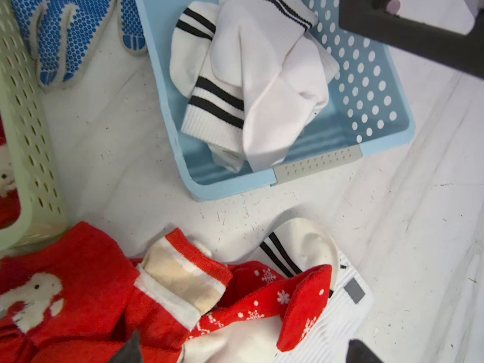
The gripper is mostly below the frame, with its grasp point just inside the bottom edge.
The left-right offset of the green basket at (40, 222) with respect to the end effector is 136 mm left.
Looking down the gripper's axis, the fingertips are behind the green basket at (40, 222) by 85 mm.
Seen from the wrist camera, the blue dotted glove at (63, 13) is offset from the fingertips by 172 mm left.
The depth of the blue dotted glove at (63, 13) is 241 mm.
